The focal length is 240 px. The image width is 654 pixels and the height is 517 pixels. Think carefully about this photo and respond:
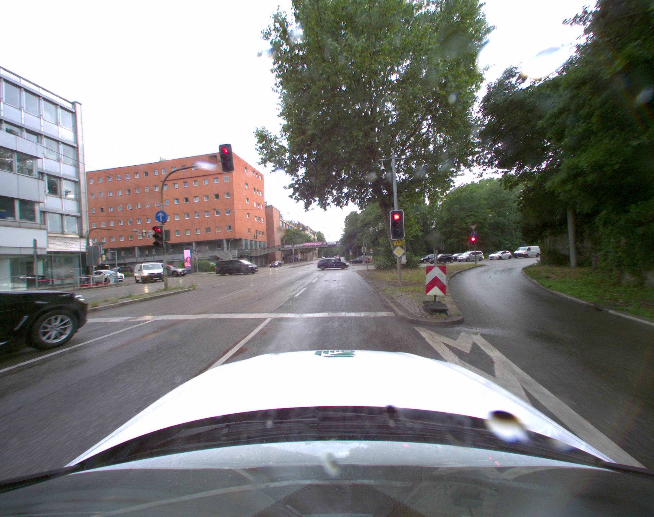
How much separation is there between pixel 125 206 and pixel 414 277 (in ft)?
253

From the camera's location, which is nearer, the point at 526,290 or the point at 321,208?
the point at 526,290

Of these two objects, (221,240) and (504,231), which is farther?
(504,231)

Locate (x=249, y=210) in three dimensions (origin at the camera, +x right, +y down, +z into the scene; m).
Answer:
(-21.93, -12.24, 65.34)

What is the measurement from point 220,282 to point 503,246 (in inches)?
2544

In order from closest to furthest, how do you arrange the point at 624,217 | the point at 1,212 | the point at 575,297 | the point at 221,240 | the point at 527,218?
1. the point at 624,217
2. the point at 575,297
3. the point at 1,212
4. the point at 527,218
5. the point at 221,240

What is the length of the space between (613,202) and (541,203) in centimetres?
1255

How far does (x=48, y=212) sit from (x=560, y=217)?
44.5 meters

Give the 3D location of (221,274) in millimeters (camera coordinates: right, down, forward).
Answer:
(-13440, 2047, 29807)

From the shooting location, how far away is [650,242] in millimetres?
8668

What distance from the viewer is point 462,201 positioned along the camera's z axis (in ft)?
184

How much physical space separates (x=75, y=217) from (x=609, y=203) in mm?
38698

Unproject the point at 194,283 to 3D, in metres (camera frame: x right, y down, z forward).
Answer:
(-8.00, 1.52, 14.28)

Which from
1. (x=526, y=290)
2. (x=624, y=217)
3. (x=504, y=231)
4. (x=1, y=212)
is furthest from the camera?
(x=504, y=231)

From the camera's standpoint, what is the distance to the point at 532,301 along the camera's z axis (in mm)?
8339

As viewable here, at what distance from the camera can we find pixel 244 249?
58.1 metres

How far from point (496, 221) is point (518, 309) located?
63908 millimetres

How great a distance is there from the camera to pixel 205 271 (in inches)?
1847

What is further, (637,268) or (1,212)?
(1,212)

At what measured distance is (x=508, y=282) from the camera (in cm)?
1317

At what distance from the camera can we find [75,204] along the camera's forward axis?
2483 cm

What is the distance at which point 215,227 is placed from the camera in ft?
193

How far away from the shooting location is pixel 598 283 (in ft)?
32.6
